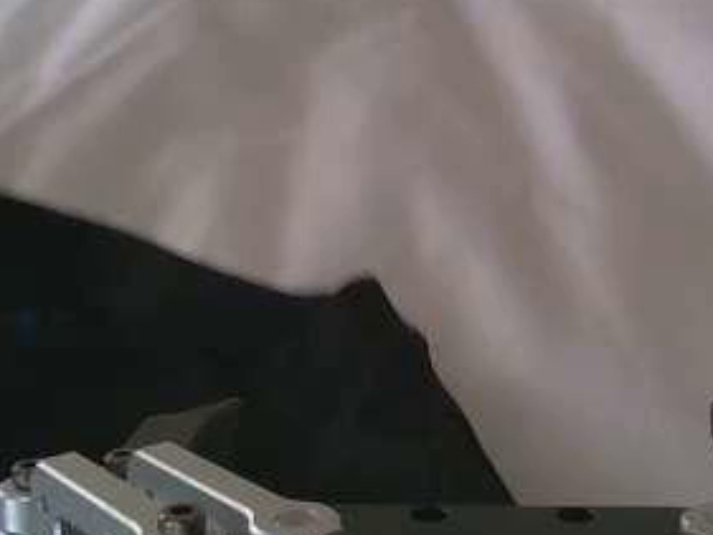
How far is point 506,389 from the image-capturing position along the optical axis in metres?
0.267

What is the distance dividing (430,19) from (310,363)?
0.269 metres

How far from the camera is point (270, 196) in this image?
0.356 m

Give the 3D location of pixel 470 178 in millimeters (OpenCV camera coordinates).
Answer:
(41, -32, 354)

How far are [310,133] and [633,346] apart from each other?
168 mm

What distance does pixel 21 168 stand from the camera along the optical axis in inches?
14.92

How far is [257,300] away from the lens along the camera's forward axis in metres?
0.281

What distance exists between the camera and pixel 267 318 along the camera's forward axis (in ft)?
0.903

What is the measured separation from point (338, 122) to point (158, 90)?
8.5 cm

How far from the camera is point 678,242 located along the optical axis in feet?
1.025

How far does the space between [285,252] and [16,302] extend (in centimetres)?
8.3

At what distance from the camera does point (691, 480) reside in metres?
0.238

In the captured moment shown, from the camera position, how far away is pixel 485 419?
260 mm

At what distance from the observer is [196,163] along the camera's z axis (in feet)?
1.242

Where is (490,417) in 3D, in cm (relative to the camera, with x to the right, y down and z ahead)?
(3.5, 3.9, 26.1)

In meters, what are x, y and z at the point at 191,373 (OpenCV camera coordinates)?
(-0.042, 0.027, 0.265)

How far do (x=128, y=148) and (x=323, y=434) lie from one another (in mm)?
189

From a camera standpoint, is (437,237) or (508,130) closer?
(437,237)

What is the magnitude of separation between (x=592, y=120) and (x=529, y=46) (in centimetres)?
7.7
